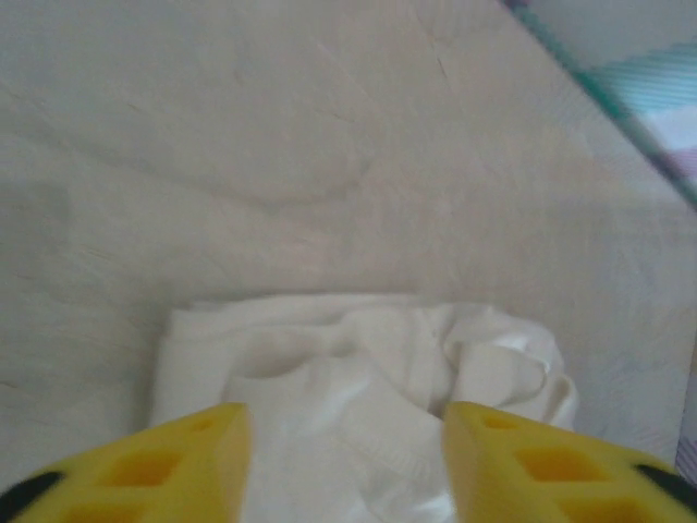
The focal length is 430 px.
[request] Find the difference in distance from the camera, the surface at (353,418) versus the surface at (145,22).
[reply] Looks like 64 millimetres.
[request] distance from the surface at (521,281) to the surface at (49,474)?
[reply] They're about 259 millimetres apart.
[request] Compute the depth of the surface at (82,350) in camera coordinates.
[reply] Close to 125 millimetres.
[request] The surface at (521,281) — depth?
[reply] I'd estimate 269 millimetres.
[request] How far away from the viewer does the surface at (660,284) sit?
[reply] I'd estimate 434 millimetres.
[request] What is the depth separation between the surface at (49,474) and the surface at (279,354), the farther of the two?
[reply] 103 millimetres behind.
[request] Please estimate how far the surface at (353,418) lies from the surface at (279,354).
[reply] Straight line: 52 millimetres.
